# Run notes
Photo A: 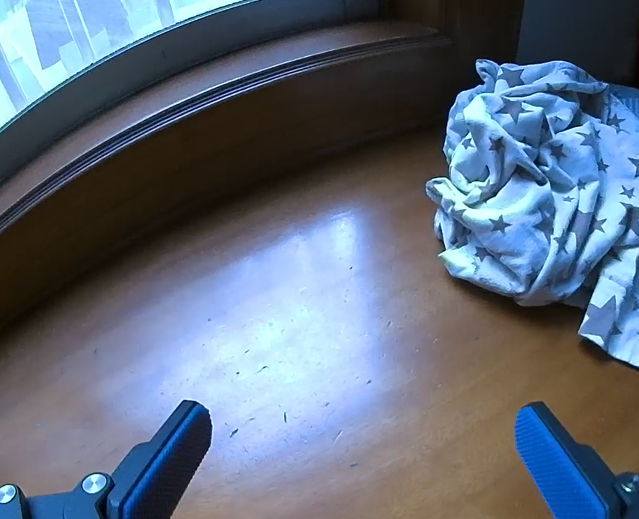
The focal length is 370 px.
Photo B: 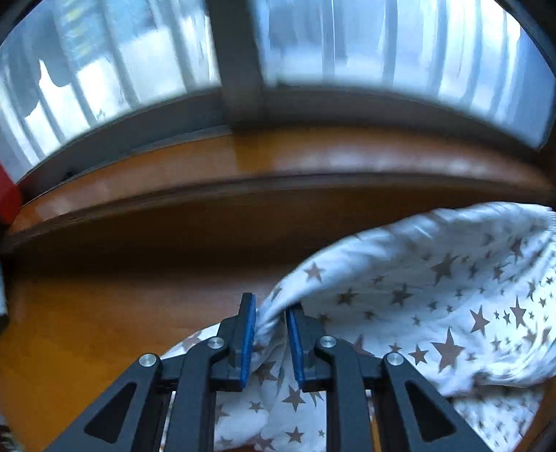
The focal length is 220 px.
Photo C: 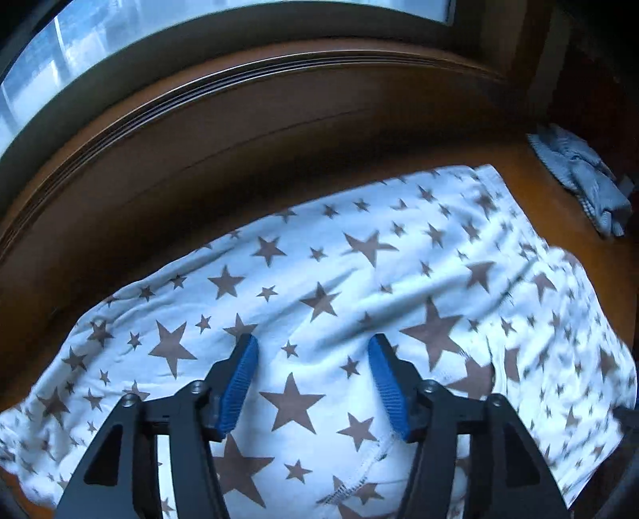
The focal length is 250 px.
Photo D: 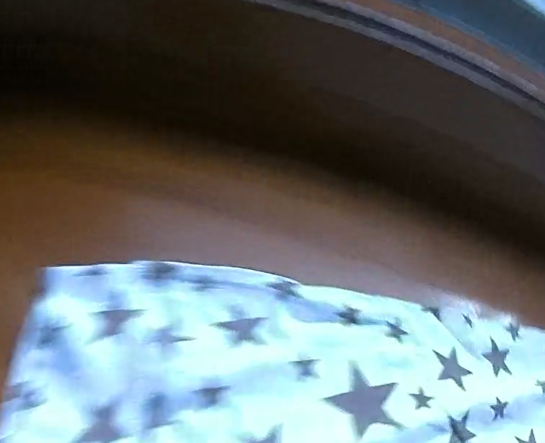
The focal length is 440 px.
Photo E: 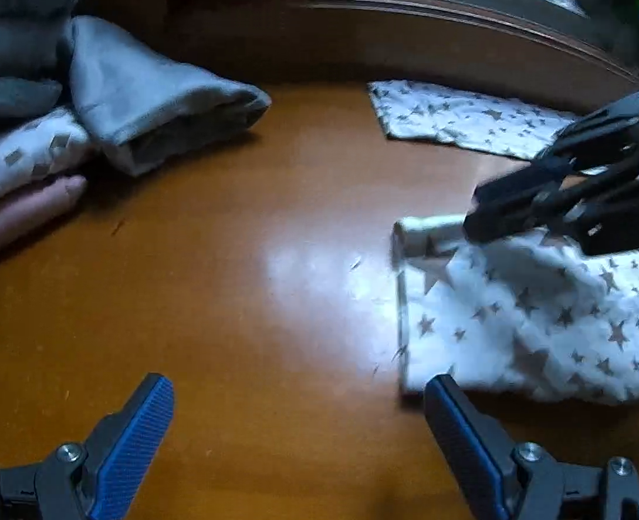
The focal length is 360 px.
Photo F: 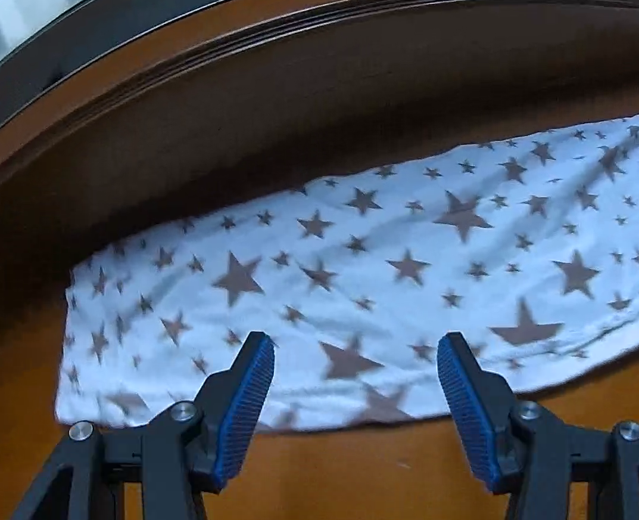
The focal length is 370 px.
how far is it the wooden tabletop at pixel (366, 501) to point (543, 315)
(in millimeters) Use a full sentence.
Point (543, 315) lies at a distance from the wooden tabletop at pixel (366, 501) of about 128 millimetres.

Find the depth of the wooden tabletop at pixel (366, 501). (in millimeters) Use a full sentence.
The estimated depth of the wooden tabletop at pixel (366, 501) from the camera is 138 millimetres.

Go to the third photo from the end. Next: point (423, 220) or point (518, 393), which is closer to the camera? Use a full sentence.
Measured from the camera, the closer of point (423, 220) and point (518, 393) is point (518, 393).

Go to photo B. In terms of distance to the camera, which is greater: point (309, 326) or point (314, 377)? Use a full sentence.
Seen from the camera, of point (309, 326) and point (314, 377) the further one is point (309, 326).

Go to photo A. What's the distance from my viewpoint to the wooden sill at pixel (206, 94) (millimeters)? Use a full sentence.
Looking through the camera, the wooden sill at pixel (206, 94) is about 267 millimetres away.

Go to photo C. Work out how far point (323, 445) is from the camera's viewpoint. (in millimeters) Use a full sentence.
Measured from the camera, point (323, 445) is 118 millimetres away.

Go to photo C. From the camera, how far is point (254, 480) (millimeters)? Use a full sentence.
Point (254, 480) appears at a camera distance of 106 millimetres.

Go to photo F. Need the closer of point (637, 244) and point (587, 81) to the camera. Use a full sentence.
Of point (637, 244) and point (587, 81), the lower depth value goes to point (637, 244).

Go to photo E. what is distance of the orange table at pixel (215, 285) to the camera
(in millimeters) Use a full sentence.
As far as I can tell, the orange table at pixel (215, 285) is 200 millimetres from the camera.

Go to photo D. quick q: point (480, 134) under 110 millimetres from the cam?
No

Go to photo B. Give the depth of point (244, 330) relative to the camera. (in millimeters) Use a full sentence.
Measured from the camera, point (244, 330) is 79 millimetres away.

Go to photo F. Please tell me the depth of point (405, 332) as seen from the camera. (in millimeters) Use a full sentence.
The camera sees point (405, 332) at a depth of 177 millimetres.

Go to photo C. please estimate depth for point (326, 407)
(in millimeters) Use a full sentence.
The range from the camera to point (326, 407) is 131 millimetres.

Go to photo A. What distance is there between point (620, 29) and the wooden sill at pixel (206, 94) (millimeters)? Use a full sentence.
Measured in 3D, the distance from point (620, 29) to the wooden sill at pixel (206, 94) is 535 millimetres.

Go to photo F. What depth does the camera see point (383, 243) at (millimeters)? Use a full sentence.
Point (383, 243) appears at a camera distance of 206 millimetres.

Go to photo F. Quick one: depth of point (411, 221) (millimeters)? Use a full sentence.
Relative to the camera, point (411, 221) sits at a depth of 209 millimetres.

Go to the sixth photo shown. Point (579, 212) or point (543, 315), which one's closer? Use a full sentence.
Looking at point (543, 315) and point (579, 212), the camera sits closer to point (543, 315).

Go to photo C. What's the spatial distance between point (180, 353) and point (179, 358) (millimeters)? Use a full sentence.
The direct distance between point (180, 353) and point (179, 358) works out to 3 millimetres.

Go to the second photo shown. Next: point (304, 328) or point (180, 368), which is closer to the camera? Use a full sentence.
In the comparison between point (304, 328) and point (180, 368), the closer to the camera is point (180, 368).

